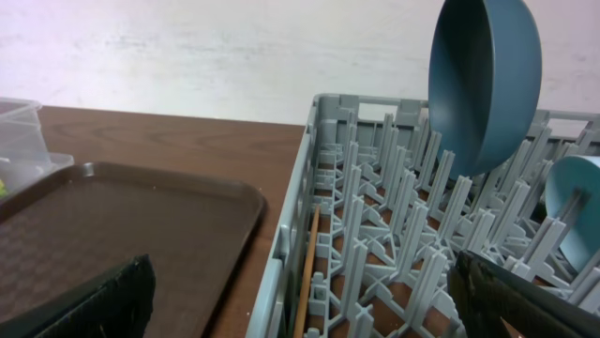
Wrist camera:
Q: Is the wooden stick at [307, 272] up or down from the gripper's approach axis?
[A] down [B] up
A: A
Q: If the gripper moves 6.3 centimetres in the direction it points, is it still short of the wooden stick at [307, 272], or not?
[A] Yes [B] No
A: A
